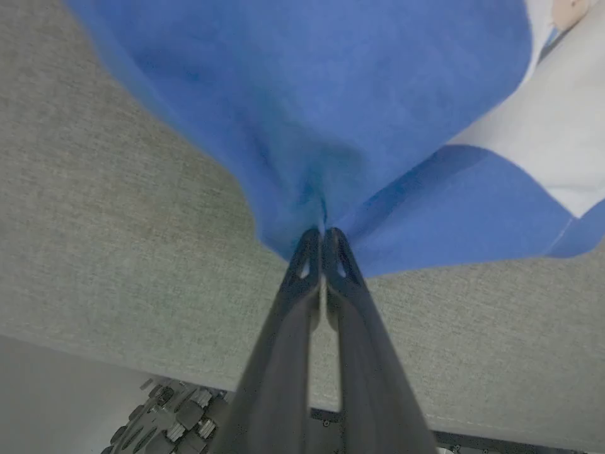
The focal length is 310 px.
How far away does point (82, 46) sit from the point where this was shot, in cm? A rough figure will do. It's roughly 12 cm from the lens.
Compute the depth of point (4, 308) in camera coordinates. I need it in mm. That's 129 mm.
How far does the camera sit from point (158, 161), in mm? I'd say 125 mm.
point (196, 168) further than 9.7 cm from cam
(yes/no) yes
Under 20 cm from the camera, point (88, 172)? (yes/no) yes
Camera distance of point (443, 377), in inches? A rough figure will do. The depth is 6 in.
